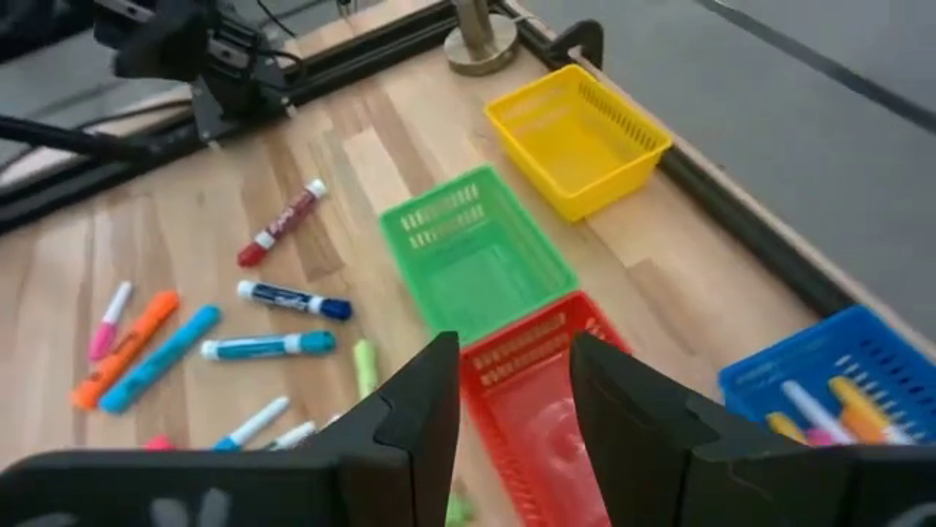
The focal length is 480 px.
Where does the white-bodied marker at column 255, row 425 sit, left or right, with respect to the gripper?
Left.
Which side would I find the blue basket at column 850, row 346 on relative to my fingers, left or right?
Right.
In the camera's picture, would you move the gripper up or down to point at the white-bodied marker at column 255, row 425?
Down.
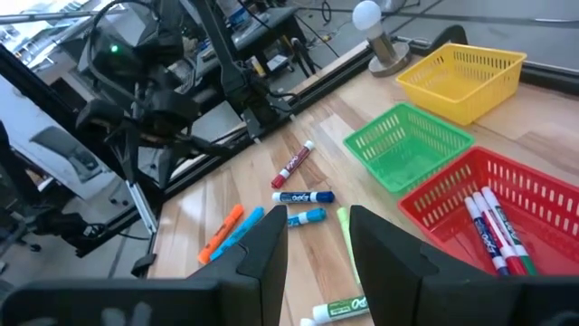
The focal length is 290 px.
Where does the green label at column 350, row 306 sit, left or right, with respect to the gripper?
Right.
Which side would I find the red basket at column 537, row 198 on relative to my fingers, left or right?
Right.
In the camera's picture, would you move the gripper up or down to point at the green label at column 350, row 306?
Down.
